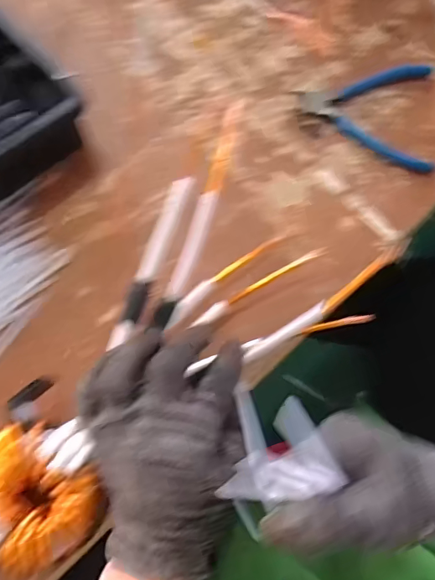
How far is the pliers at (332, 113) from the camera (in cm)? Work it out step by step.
Edge pixels: (291, 91), (433, 170)
Real size across the view ≈ 15.7 cm
Size in the image = √((433 - 291)² + (170 - 91)²) = 162 px
Focal length ≈ 480 px
Distance = focal length × real size / size in the image = 480 × 15.7 / 162 = 46.5 cm
